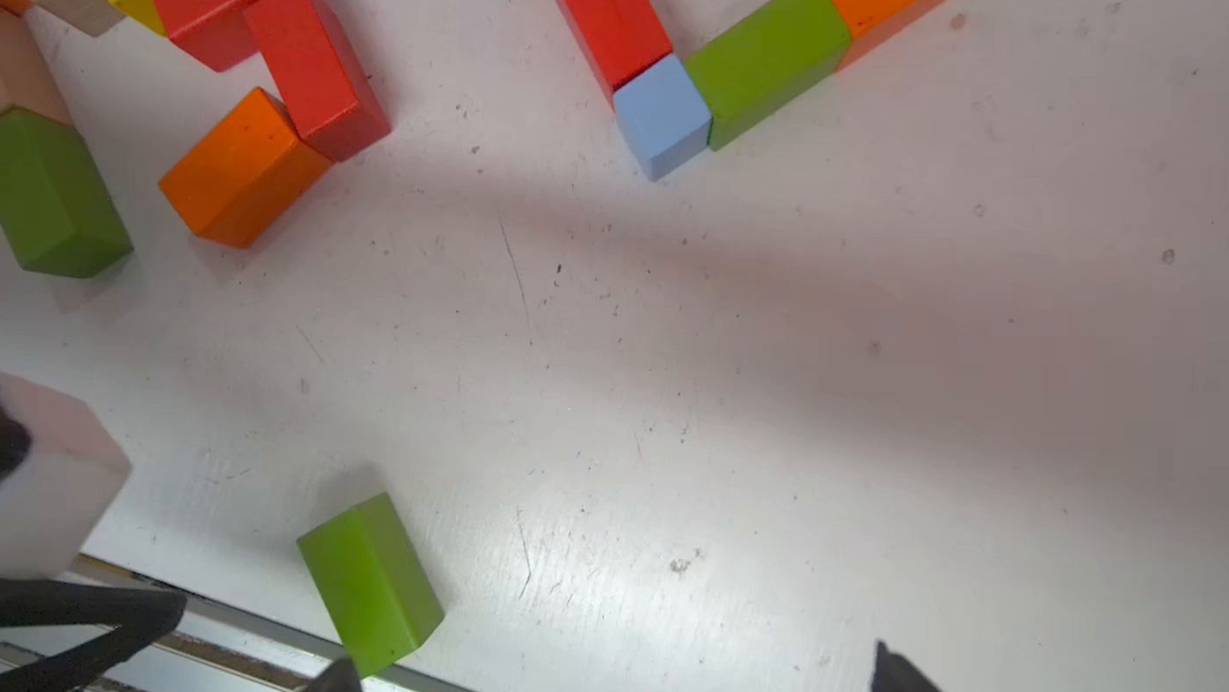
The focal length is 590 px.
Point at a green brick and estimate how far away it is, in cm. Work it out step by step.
Location: (786, 43)
Edge pixels: (706, 101), (838, 11)
Apparent span = sqrt((838 - 706)**2 + (101 - 11)**2) = 160 px
Physical span ~ 6.3 cm
Distance = focal length * physical span / apparent span = 590 * 6.3 / 160 = 23.2 cm
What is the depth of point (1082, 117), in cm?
25.6
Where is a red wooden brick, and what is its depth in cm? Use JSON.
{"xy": [305, 46], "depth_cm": 24.7}
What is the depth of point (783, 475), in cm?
25.9
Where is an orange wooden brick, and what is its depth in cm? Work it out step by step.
Location: (230, 188)
Edge pixels: (189, 227), (293, 127)
Apparent span = sqrt((293 - 189)**2 + (227 - 127)**2) = 144 px
Physical span ~ 6.1 cm
Distance = focal length * physical span / apparent span = 590 * 6.1 / 144 = 25.0 cm
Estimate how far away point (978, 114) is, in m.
0.258
